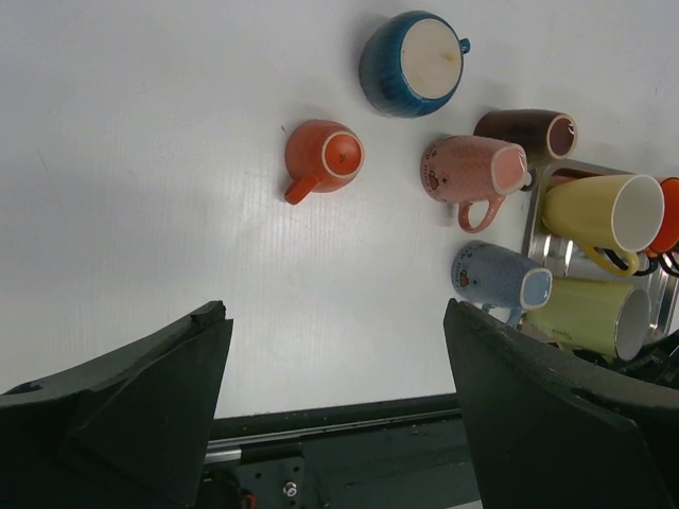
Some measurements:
The depth of the spot at pixel x=103, y=206 is 32 cm.
In camera coordinates, the spot at pixel x=659, y=205 has a depth of 44 cm.
Between the spot at pixel x=389, y=468 and the spot at pixel x=210, y=372, the distance is 43 cm.
The camera is separated from the spot at pixel x=210, y=372 by 13 cm.
The distance from the spot at pixel x=103, y=206 to the spot at pixel x=550, y=280 is 41 cm.
Comparing the spot at pixel x=389, y=468 with the spot at pixel x=152, y=55, the object at greater depth is the spot at pixel x=389, y=468.
Of the spot at pixel x=550, y=280 and the spot at pixel x=579, y=268, the shallower in depth is the spot at pixel x=550, y=280.
The spot at pixel x=579, y=268 and the spot at pixel x=152, y=55 are 55 cm apart.
